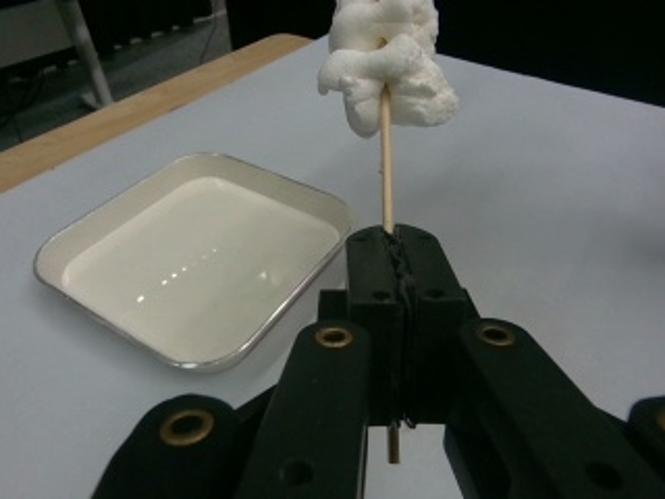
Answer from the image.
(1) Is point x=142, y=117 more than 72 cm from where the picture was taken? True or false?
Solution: false
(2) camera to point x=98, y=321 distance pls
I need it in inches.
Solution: 9.2 in
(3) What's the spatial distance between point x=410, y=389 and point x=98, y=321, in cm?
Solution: 20.4 cm
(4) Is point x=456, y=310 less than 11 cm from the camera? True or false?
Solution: true
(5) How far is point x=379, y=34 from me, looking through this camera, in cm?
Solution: 16.0 cm
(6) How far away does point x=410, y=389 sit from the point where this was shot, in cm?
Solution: 8.2 cm
